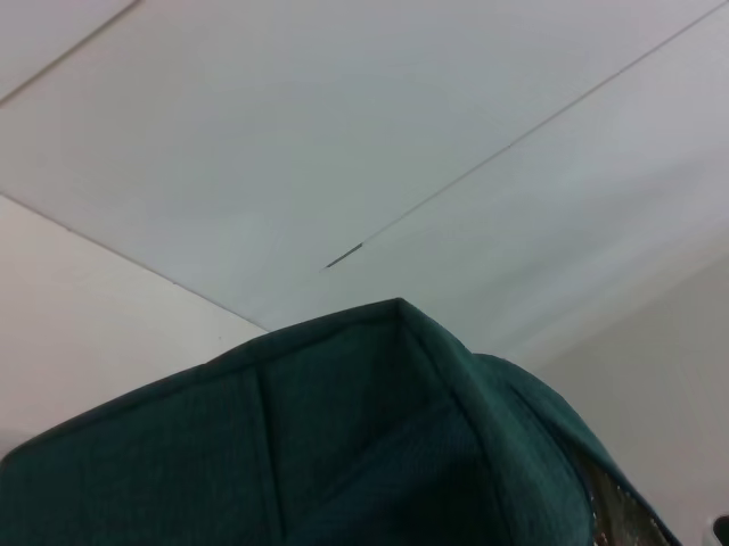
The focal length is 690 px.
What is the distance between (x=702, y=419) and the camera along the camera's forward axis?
5.055 feet

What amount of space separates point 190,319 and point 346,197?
0.171m

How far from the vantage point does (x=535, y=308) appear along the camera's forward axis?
1.191m

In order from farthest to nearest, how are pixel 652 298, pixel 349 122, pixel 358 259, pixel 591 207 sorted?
pixel 652 298 > pixel 591 207 > pixel 358 259 > pixel 349 122

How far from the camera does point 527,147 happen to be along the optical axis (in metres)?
0.688

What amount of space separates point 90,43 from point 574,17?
36.6 cm

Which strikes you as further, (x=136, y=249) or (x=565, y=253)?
(x=565, y=253)

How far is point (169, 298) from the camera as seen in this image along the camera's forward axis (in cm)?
57.8

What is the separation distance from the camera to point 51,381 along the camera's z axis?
0.367 metres

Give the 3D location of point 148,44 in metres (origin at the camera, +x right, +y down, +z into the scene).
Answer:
(-0.114, -0.128, 0.385)

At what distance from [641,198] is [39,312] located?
82.1 centimetres

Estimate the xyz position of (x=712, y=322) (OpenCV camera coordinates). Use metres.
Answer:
(0.793, 0.103, 1.565)

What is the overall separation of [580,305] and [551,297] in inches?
6.69

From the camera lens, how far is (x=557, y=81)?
61.3cm

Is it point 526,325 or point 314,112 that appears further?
point 526,325

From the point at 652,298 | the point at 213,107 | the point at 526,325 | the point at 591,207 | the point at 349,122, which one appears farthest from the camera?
the point at 652,298

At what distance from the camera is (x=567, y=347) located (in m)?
1.599

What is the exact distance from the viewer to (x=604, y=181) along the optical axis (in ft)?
2.791

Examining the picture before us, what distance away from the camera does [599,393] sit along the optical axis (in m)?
1.605

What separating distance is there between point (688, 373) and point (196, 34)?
4.844ft

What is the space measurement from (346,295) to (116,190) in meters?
0.358

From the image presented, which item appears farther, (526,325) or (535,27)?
(526,325)

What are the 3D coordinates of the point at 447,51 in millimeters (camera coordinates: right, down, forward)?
(65, -164, 508)
